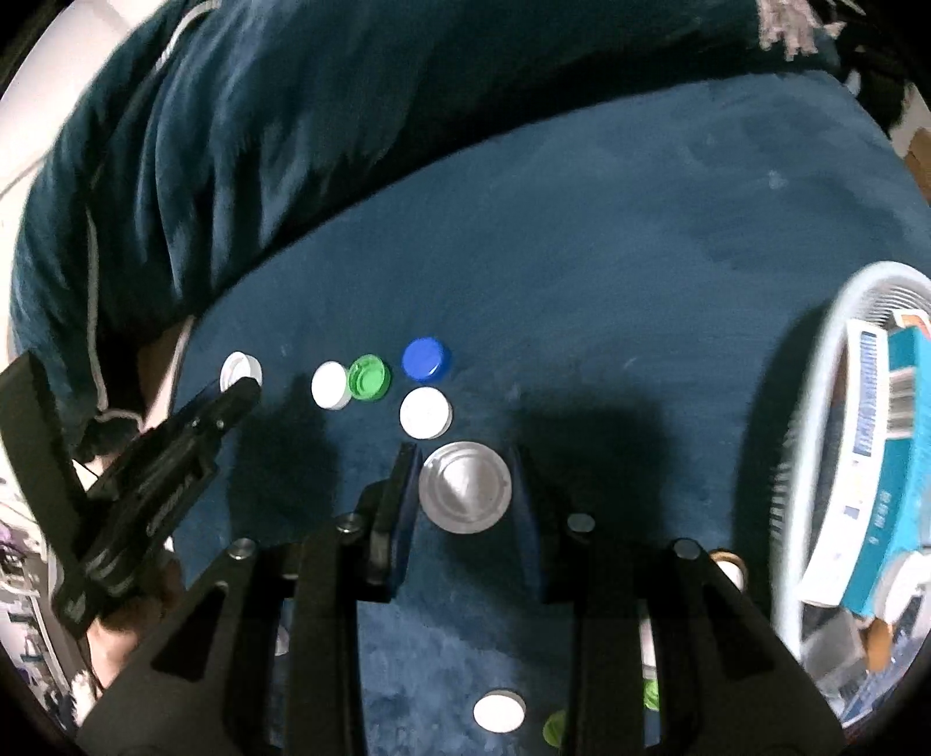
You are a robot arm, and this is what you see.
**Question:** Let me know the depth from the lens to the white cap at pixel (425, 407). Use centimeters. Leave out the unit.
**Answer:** 19.8

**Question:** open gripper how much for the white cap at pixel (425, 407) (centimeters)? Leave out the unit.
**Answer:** 3.0

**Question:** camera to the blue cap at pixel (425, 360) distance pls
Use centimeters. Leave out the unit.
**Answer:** 20.3

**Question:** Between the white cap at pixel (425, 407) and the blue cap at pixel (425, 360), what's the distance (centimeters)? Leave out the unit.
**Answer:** 2.7

